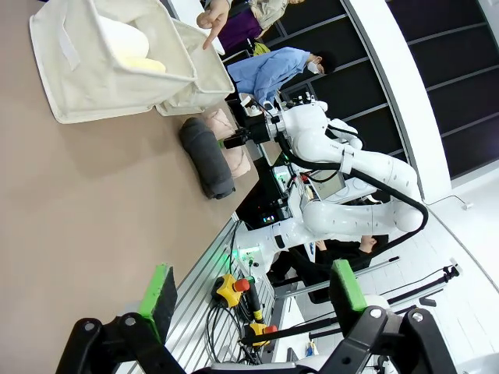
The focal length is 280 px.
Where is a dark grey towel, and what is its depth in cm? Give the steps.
Pixel: (198, 139)
Edge pixels: (188, 118), (224, 196)
Span in the image = √((224 − 188)² + (196 − 118)²) = 86 px
Actual span ≈ 21.2 cm
Distance from the camera = focal length × actual span / span in the image = 280 × 21.2 / 86 = 69.0 cm
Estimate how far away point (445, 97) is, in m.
3.30
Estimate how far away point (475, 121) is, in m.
3.25
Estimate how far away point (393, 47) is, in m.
3.29
